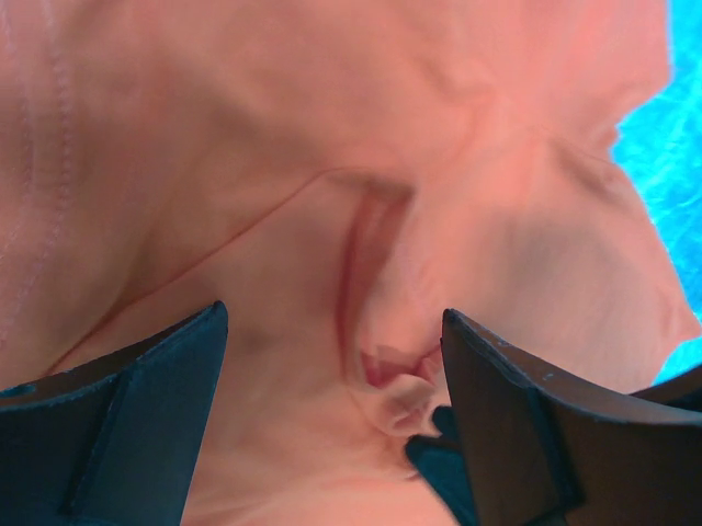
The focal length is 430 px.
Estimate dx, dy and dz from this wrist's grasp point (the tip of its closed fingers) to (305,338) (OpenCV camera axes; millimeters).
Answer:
(-13, 13, 36)

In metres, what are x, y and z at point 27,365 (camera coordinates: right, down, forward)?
(-0.098, 0.030, 0.129)

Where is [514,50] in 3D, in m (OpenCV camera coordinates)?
(0.074, -0.096, 0.189)

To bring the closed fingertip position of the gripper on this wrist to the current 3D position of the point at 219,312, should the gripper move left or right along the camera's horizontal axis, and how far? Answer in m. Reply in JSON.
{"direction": "left", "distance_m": 0.038}

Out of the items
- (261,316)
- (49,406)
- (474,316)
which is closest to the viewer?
(49,406)

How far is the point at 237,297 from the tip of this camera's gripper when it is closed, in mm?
38

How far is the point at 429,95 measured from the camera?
172 millimetres

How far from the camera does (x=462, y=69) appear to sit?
0.579 feet

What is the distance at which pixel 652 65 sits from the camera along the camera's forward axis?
0.831ft

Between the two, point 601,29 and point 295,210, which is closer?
point 295,210

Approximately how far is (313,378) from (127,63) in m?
0.142

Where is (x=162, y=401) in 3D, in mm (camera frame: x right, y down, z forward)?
(-44, 32, 100)

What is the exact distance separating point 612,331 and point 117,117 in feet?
1.344

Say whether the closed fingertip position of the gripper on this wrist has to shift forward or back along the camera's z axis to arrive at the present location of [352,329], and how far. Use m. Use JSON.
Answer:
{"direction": "forward", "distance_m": 0.049}

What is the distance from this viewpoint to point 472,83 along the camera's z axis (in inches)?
7.18

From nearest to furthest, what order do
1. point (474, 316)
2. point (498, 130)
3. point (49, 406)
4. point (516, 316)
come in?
point (49, 406), point (498, 130), point (474, 316), point (516, 316)

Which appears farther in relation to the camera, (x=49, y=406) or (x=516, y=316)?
(x=516, y=316)

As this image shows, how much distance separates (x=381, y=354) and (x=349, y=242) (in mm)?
68

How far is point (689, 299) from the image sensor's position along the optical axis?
18.45 inches

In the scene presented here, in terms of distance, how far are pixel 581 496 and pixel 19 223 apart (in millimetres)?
142

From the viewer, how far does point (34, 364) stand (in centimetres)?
13.0

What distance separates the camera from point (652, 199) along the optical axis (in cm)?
32.3

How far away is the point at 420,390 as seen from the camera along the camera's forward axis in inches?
9.63

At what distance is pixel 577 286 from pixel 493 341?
9.27 inches

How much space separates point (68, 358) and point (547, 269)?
26.0 centimetres

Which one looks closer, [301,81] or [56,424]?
[56,424]

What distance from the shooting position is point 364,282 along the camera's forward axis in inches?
7.54
